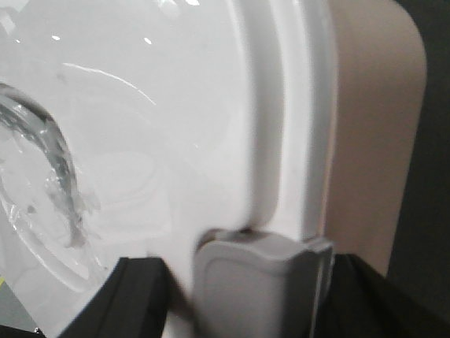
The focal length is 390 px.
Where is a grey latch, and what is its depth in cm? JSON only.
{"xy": [261, 283], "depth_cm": 8.3}
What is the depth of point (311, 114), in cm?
8.0
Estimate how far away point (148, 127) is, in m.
0.100
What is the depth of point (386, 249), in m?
0.128
